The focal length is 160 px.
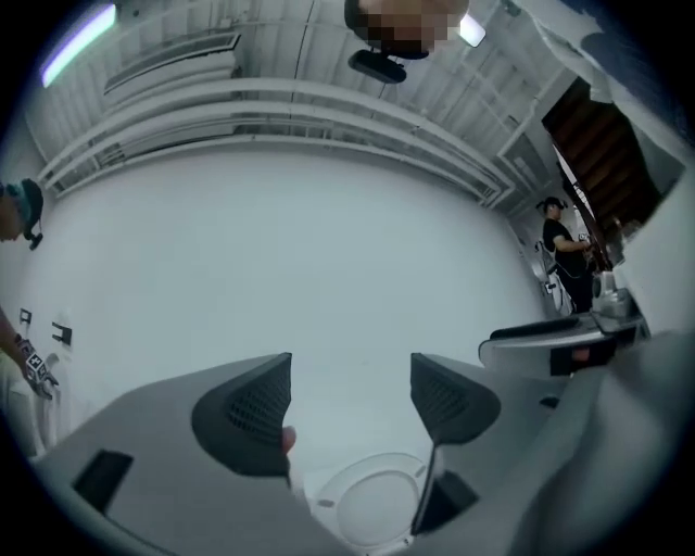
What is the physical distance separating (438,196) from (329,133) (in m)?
1.170

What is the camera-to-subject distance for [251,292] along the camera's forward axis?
2.000 ft

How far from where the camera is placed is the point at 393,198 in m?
1.165

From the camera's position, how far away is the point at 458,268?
1047 millimetres

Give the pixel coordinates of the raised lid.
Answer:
(374,506)

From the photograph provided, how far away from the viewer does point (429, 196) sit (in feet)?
4.488

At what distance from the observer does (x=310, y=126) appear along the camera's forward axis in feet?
3.359

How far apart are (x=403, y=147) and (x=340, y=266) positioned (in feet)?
4.462

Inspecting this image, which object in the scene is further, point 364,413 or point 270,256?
point 270,256

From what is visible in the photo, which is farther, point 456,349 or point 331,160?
point 331,160

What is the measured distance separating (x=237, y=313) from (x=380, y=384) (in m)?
0.636

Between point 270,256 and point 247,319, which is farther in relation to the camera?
point 270,256

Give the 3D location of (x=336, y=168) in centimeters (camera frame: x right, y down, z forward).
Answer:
(-10.0, -83.4, 112.9)

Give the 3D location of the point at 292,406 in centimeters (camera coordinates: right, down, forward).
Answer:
(-19.6, 45.3, 46.5)

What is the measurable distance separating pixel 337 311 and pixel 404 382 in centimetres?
42.9

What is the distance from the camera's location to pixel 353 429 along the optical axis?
477 millimetres

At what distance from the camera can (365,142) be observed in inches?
47.58

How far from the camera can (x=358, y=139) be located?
120.0cm
